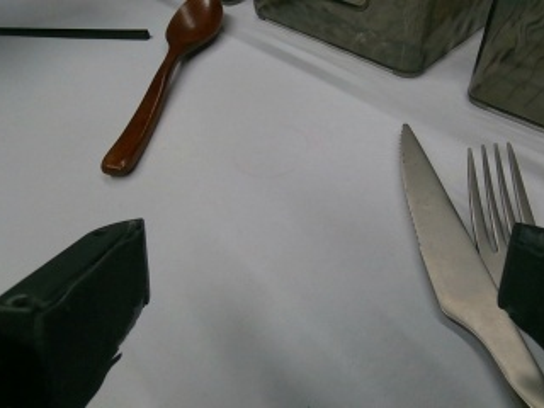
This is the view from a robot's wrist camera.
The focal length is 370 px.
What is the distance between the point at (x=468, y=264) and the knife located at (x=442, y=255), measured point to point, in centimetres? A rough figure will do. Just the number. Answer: 1
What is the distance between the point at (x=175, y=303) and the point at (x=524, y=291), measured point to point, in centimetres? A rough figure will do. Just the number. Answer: 11
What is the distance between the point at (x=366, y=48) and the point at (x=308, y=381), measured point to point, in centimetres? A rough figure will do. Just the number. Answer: 19
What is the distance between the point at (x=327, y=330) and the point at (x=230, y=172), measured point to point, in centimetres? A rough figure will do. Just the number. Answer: 9
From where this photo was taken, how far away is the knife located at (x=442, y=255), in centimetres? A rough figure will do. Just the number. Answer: 14
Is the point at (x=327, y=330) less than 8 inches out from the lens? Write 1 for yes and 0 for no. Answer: 1
